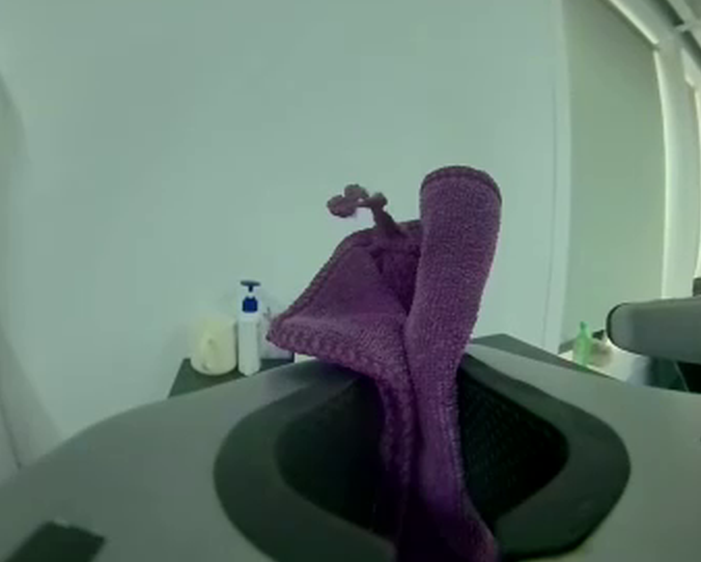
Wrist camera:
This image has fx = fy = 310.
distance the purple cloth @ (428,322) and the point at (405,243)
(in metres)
0.028 m

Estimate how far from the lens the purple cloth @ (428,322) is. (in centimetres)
8.9 cm

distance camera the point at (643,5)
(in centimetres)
89.4 cm

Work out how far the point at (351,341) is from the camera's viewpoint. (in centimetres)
9.1 cm

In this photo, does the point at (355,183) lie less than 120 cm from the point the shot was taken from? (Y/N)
Y

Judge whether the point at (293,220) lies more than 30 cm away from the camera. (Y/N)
Y

